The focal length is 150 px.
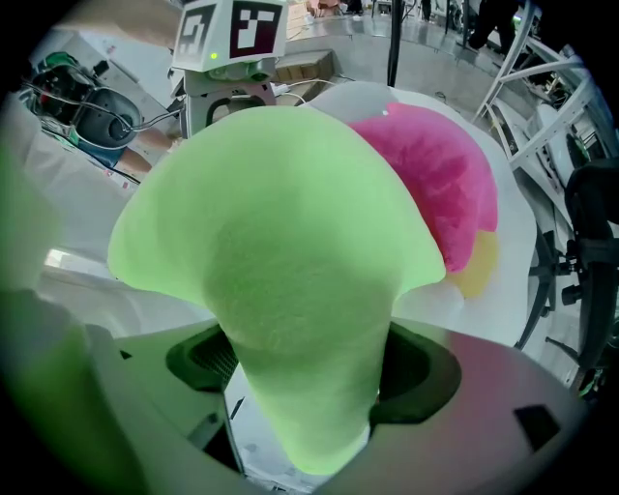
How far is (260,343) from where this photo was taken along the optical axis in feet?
0.172

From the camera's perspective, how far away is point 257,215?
0.165 ft

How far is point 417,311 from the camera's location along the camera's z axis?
0.543 ft

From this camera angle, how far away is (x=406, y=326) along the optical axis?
56 millimetres

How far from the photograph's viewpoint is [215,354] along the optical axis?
0.054 meters

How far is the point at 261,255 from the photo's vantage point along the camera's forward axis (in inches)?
1.97

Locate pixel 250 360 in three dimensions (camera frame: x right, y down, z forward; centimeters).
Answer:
(-2.4, 5.3, 5.4)

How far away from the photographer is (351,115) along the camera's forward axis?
0.340 metres

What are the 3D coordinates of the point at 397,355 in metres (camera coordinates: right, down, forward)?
(0.042, 0.050, 0.050)

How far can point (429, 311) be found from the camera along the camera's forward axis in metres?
0.159

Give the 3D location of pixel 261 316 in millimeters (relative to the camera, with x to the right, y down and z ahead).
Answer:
(-16, 28, 51)

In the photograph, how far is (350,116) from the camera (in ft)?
1.115
